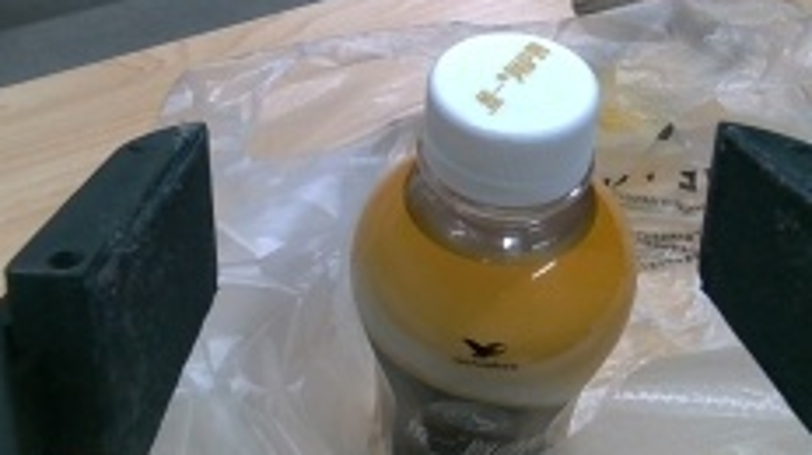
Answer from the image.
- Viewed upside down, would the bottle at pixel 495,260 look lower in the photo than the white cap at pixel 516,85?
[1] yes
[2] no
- [2]
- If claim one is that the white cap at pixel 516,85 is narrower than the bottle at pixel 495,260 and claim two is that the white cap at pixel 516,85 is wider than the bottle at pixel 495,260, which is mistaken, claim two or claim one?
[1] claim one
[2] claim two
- [2]
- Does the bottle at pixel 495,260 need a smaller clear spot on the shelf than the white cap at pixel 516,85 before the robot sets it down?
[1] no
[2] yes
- [1]
